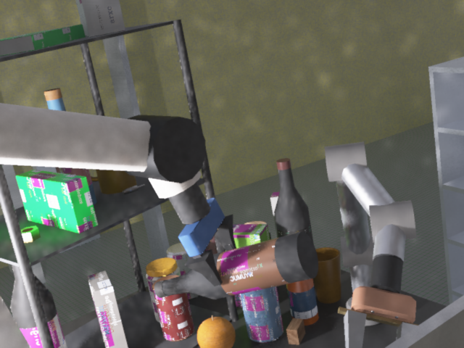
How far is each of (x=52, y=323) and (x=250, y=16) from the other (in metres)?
3.668

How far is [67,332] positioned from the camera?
1.440 meters

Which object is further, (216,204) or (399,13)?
(399,13)

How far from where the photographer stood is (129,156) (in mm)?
926

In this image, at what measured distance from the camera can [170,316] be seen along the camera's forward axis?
4.223ft

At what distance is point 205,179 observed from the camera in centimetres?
126.6

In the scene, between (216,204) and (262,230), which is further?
(262,230)

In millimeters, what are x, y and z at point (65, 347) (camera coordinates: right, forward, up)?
(-314, 1200, -327)

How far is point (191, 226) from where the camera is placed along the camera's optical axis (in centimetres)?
102.6

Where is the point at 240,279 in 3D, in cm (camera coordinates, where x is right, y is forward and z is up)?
(1.4, 103.9, -17.2)

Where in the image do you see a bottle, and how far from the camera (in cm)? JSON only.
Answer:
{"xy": [303, 301], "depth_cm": 127.4}

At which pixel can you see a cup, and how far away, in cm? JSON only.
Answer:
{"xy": [328, 275], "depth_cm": 133.2}

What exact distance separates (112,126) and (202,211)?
21.4cm

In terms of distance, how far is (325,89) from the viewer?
194.79 inches

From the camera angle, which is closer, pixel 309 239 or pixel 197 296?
pixel 309 239

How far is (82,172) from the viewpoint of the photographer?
3.979ft

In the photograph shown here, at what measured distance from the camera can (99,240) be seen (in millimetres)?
4152

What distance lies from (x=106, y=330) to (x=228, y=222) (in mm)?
346

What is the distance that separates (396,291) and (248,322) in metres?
0.411
